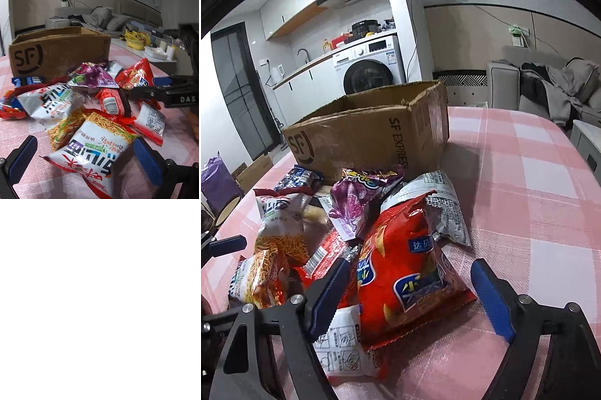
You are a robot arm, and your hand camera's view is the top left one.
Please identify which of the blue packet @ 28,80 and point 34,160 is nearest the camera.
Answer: point 34,160
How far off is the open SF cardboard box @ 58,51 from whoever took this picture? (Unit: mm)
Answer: 267
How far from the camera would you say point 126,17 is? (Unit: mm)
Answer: 2106
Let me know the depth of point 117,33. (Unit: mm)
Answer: 2067
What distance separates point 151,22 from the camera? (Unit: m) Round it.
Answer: 3.24
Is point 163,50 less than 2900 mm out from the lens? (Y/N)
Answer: Y
